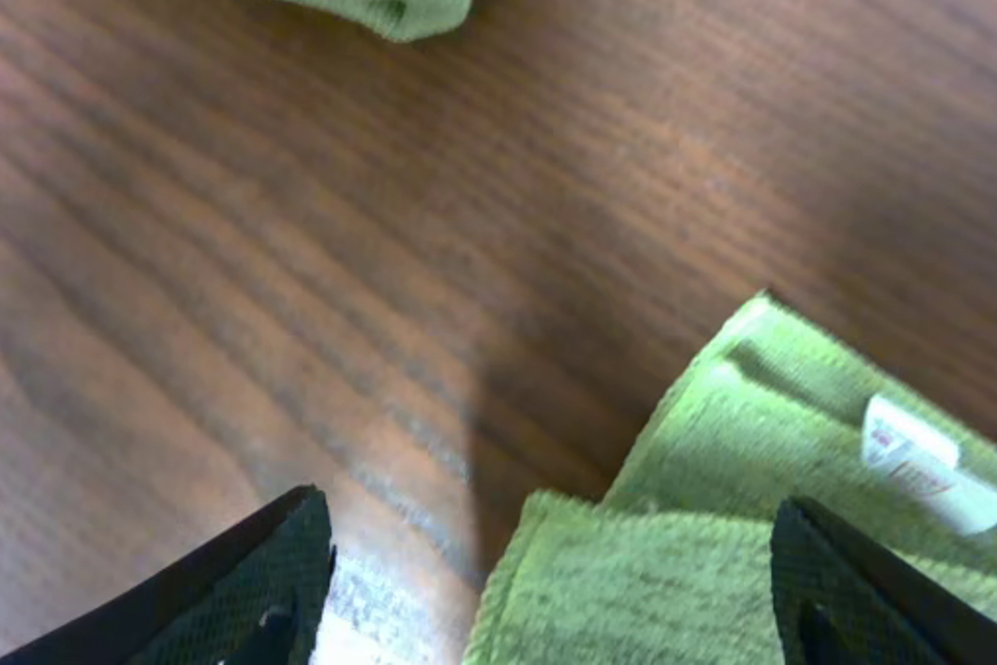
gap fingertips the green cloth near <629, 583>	3.2cm.
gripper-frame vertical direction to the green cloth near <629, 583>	Down.
